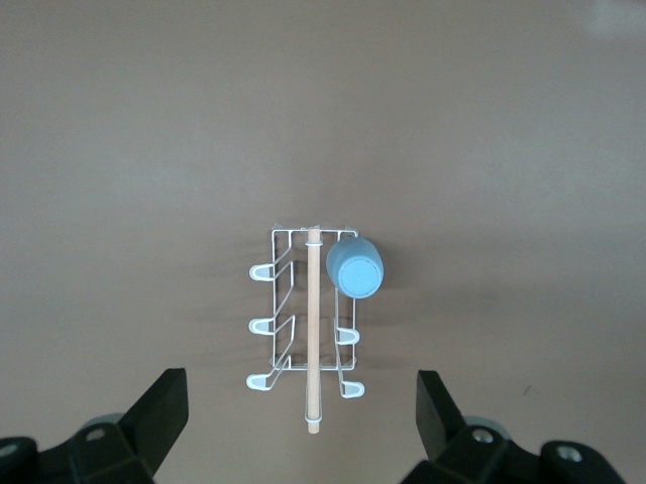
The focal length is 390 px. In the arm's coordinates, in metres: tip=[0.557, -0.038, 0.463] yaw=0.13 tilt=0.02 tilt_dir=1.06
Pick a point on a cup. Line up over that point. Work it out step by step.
Cup: at (355, 266)
Spot straight below the gripper: (314, 282)
Gap right in the image ≈ 0.049 m
Gap up in the image ≈ 0.016 m
Image right, in the arm's axes = (cos(yaw), sin(yaw)) = (cos(0.13), sin(0.13)) = (0.992, 0.130)
Image up, in the arm's axes = (-sin(yaw), cos(yaw)) = (-0.130, 0.992)
Move = gap right · image right + gap up · image up = 0.049 · (0.992, 0.130) + 0.016 · (-0.130, 0.992) = (0.047, 0.022) m
Target = tip + move = (0.557, -0.038) + (0.047, 0.022) = (0.604, -0.016) m
Length of the move = √(0.047² + 0.022²) = 0.052 m
Lined up before moving (within 0.02 m)? 0.052 ≥ 0.02, so no
